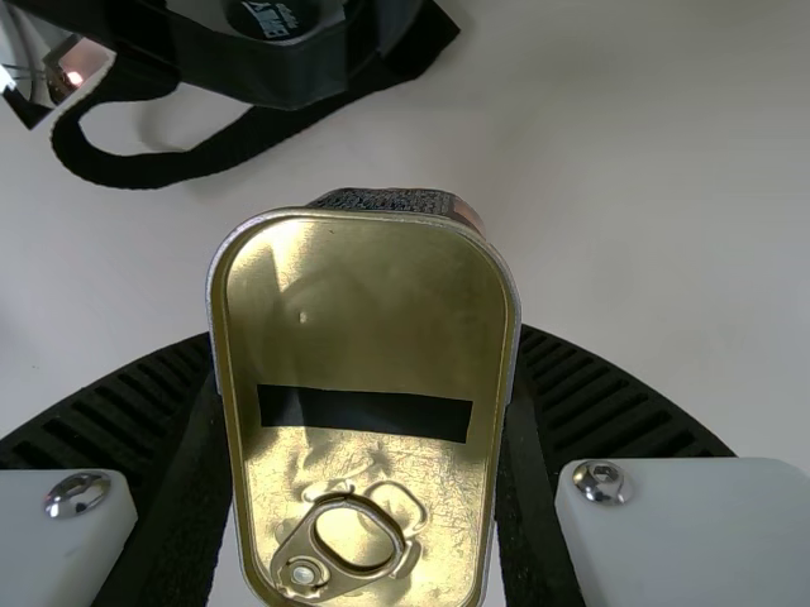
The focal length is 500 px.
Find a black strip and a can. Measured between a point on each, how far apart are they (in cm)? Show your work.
Black strip: pixel (363, 411), depth: about 9.5 cm
Can: pixel (363, 325), depth: about 9.0 cm
Difference in the image plane: about 1.7 cm
Depth difference = 9.5 - 9.0 = 0.5 cm
Total distance = sqrt(difference in the image plane^2 + depth difference^2) = sqrt(1.7^2 + 0.5^2) = 1.8 cm
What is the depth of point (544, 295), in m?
0.244
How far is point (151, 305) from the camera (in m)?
0.261
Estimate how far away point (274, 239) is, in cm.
8.7
